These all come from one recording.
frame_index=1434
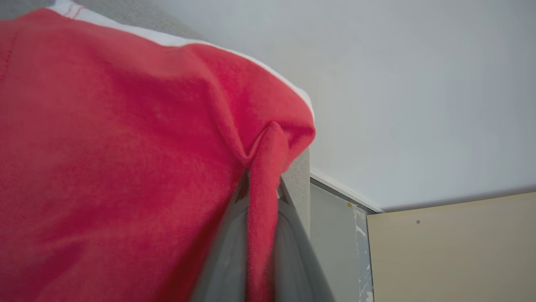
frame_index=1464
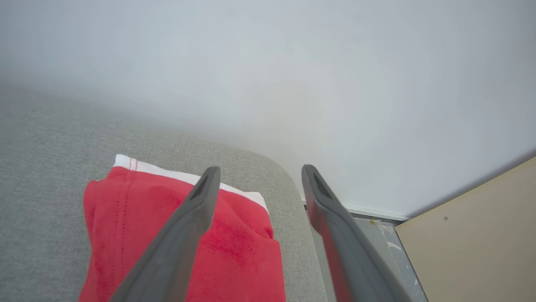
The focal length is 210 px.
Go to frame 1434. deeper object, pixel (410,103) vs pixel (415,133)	Pixel (415,133)
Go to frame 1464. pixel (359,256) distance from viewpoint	6.4 cm
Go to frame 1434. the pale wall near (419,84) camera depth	34.4 cm
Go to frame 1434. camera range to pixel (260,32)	31.2 cm
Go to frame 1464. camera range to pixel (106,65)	29.8 cm
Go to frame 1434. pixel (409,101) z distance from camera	37.7 cm
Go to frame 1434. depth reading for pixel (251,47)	33.2 cm
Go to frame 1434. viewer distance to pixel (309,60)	34.0 cm
